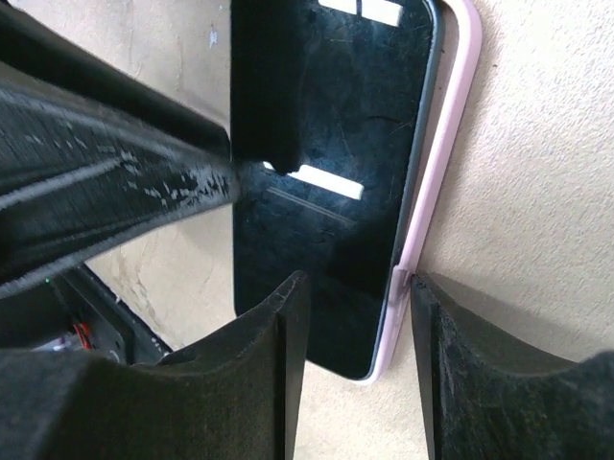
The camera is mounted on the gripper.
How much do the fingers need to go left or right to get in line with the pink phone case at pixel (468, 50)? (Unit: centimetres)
Right by 3.0 centimetres
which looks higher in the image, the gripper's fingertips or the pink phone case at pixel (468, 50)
The pink phone case at pixel (468, 50)
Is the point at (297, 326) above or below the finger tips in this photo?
Below
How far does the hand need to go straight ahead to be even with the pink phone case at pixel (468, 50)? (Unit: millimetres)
30 millimetres
